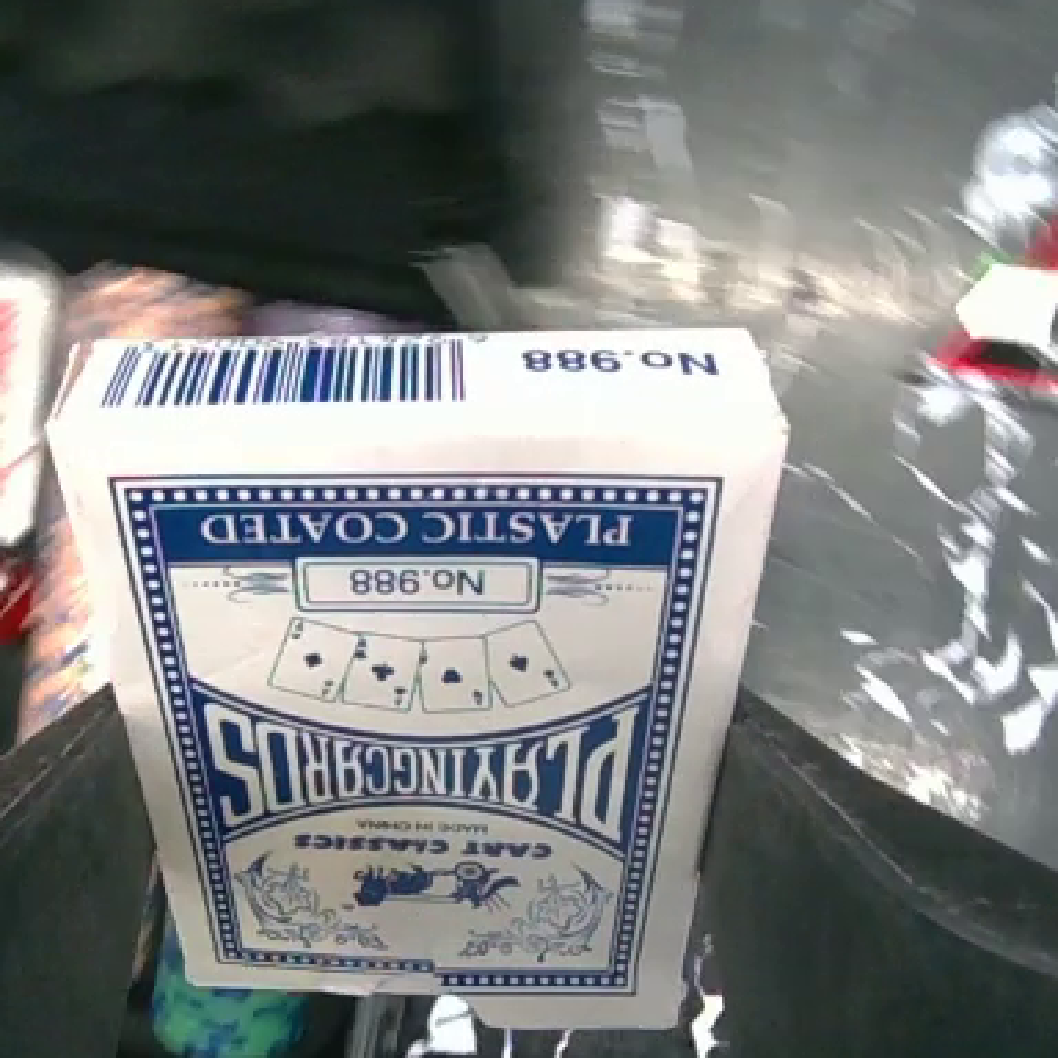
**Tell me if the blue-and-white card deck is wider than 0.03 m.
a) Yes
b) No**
a

